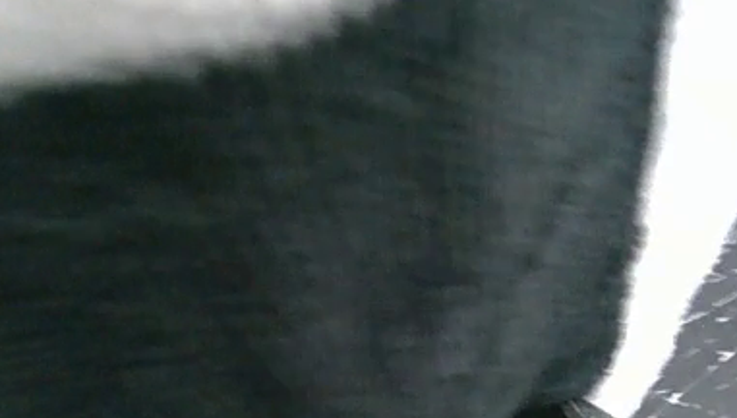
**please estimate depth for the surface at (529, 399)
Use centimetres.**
13.5 centimetres

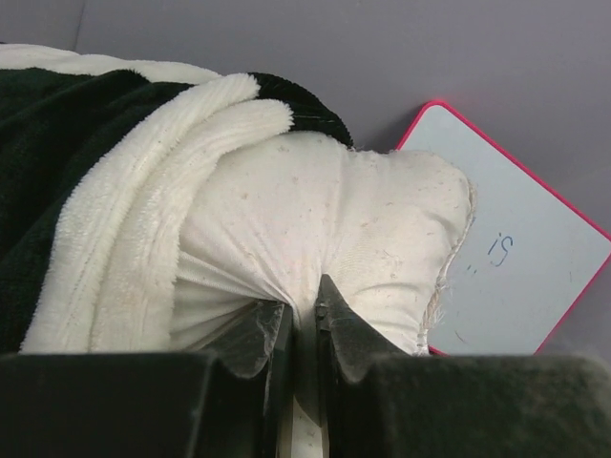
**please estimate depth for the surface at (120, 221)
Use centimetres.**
11.1 centimetres

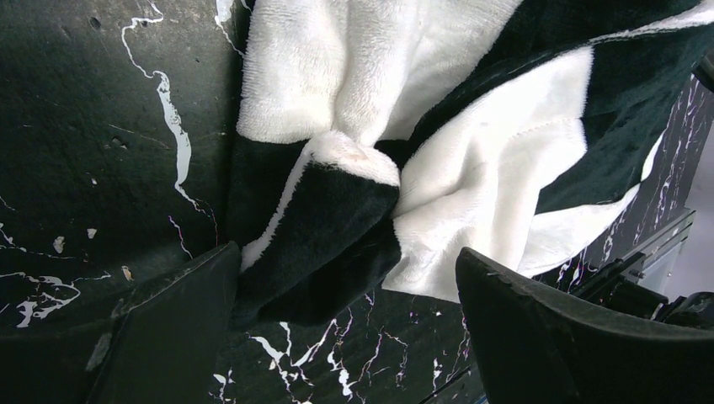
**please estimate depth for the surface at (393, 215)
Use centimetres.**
18.6 centimetres

